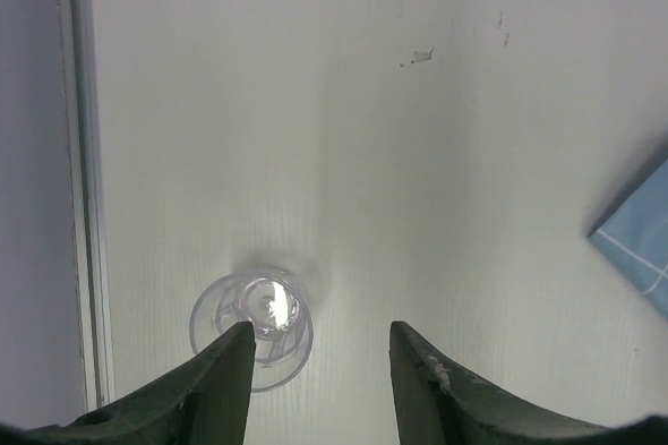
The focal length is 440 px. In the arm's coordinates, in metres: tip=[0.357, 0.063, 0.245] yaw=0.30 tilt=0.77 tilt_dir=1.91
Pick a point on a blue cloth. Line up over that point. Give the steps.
Blue cloth: at (640, 238)
Going straight down, the gripper lands at: (334, 264)
Error right in the picture ≈ 0.253 m
Error up in the picture ≈ 0.020 m
Picture right, in the arm's axes = (cos(yaw), sin(yaw)) = (cos(0.30), sin(0.30)) = (0.955, 0.296)
Picture up, in the arm's axes = (-sin(yaw), cos(yaw)) = (-0.296, 0.955)
Move = error right · picture right + error up · picture up = 0.253 · (0.955, 0.296) + 0.020 · (-0.296, 0.955) = (0.236, 0.094) m
Target = tip + move = (0.357, 0.063) + (0.236, 0.094) = (0.593, 0.157) m
Length of the move = √(0.236² + 0.094²) = 0.254 m
Lined up before moving (within 0.02 m)? 0.254 ≥ 0.02, so no
